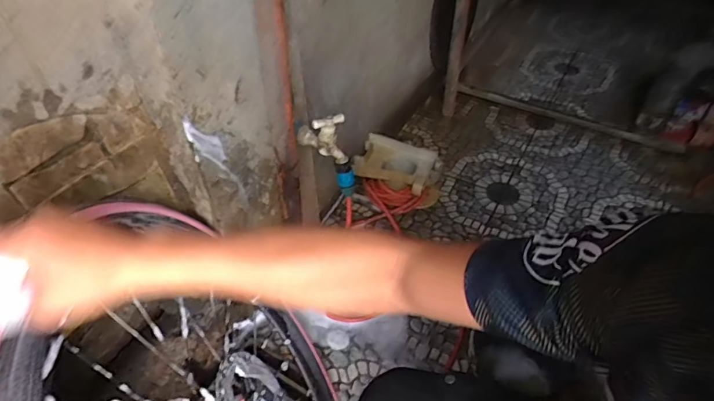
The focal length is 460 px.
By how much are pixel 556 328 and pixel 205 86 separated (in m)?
0.575

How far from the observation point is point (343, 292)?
42.5 cm

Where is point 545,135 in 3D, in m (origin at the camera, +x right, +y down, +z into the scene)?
(0.614, -0.210, 1.483)

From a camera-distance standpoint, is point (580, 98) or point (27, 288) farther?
point (580, 98)

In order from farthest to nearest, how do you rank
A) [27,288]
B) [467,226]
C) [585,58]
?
[585,58]
[467,226]
[27,288]

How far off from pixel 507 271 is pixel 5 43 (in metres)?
0.568

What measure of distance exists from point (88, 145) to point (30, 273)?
1.071 feet

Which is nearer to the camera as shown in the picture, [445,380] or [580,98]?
[445,380]

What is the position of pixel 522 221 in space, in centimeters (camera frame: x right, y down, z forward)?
(44.8, 5.7, 123.4)

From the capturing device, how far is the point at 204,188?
76.4cm

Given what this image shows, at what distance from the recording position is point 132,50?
62.3 cm

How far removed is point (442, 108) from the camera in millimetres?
1547

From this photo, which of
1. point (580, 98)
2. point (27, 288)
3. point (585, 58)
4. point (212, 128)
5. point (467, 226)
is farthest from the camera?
point (585, 58)

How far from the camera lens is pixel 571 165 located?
4.487ft

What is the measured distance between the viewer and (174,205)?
2.627 feet

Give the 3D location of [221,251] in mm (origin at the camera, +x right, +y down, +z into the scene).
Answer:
(-121, 45, 408)

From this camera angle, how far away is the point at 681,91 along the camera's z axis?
52.35 inches

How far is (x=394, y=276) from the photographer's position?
413 mm

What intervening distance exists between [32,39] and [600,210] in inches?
50.65

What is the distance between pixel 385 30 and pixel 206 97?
0.900 meters

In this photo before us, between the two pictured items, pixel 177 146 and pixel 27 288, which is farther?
pixel 177 146

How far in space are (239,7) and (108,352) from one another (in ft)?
2.006

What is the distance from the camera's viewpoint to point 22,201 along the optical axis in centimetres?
57.2
